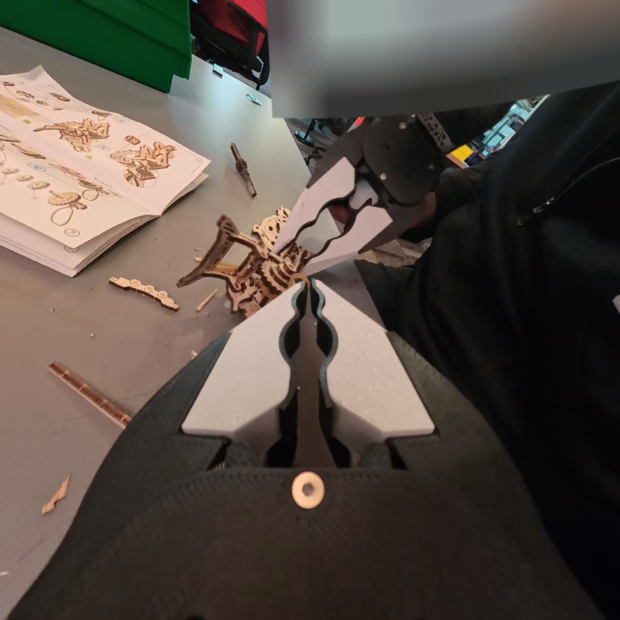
Compute the depth of the grey table at (100, 352) in camera coordinates. (in millimeters) Return JSON.
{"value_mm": 138}
Determine whether the surface at (569, 108) is located at a distance greater than 400 millimeters from the camera. Return JSON.
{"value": false}
Is the surface at (64, 240) set back farther from the camera than the surface at (256, 453)? Return JSON.
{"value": true}
Can you see whether the surface at (617, 93) or the surface at (95, 57) is farther from the camera? Return JSON.
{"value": "surface at (95, 57)"}
Judging from the image, how far is the grey table at (100, 352) from the surface at (617, 93) (millimeters)? Return JSON.
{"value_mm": 363}
